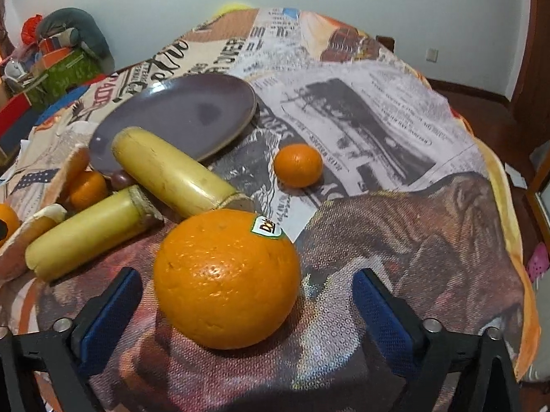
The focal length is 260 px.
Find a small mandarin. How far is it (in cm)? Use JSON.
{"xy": [298, 164], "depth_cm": 16.4}
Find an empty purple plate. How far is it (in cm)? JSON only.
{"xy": [187, 112], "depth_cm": 27.7}
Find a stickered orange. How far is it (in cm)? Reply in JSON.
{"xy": [226, 283], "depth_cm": 8.7}
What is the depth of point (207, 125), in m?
0.25
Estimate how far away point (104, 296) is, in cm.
8.3
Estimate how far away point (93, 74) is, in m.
1.37
